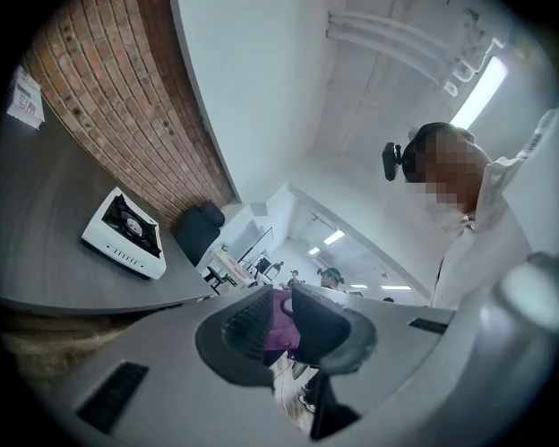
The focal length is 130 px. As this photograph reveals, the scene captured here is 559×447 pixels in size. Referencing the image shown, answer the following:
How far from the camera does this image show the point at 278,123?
1184 millimetres

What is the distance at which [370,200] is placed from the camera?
1.90 m

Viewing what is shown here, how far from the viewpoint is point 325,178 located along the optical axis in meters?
2.00

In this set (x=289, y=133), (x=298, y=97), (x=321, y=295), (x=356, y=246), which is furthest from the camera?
(x=356, y=246)

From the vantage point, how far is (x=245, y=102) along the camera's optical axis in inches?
29.92

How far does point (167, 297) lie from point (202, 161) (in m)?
1.03

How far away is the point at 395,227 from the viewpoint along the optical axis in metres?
1.76

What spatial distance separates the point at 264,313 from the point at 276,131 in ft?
5.09

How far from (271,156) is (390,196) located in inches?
82.37

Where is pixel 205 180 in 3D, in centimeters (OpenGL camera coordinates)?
(-68.8, 39.7, -113.6)

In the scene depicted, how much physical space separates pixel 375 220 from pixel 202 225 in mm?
2276

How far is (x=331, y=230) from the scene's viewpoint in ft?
13.05

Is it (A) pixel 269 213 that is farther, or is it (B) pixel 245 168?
(A) pixel 269 213

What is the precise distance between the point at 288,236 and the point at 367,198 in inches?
168.74

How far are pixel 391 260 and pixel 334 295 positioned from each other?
7.455ft

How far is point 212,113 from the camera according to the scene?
65.0 centimetres

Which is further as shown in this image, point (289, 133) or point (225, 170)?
point (289, 133)

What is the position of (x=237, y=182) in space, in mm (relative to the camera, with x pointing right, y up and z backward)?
(-433, 427, -1336)

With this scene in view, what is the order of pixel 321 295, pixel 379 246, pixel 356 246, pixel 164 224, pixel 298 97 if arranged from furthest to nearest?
pixel 356 246, pixel 379 246, pixel 298 97, pixel 164 224, pixel 321 295

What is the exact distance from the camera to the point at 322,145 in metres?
2.19

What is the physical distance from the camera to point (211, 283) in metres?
2.26

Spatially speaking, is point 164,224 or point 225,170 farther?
point 225,170

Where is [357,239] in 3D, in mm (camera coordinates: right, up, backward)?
(1161, -246, -1843)
